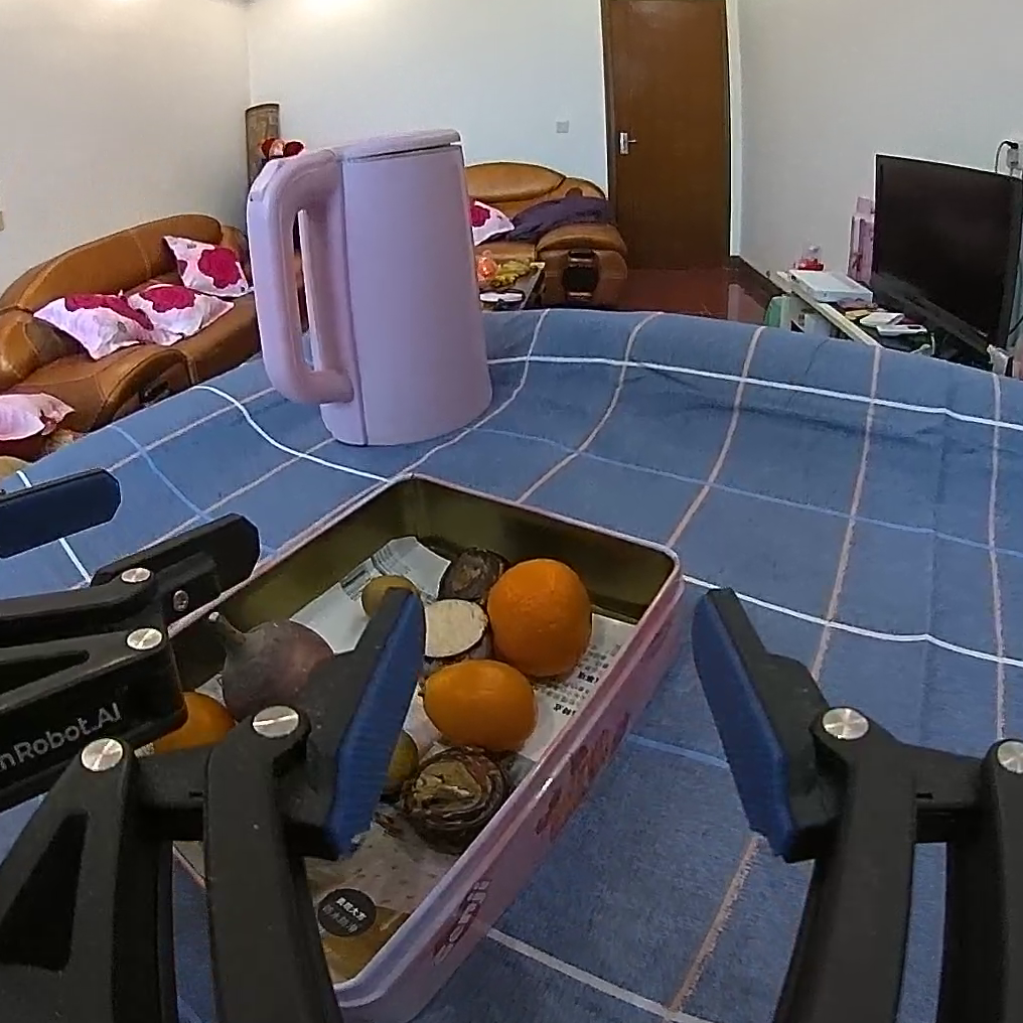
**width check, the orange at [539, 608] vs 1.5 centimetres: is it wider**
yes

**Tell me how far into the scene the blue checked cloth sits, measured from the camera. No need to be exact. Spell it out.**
twenty-seven centimetres

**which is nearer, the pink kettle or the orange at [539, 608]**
the orange

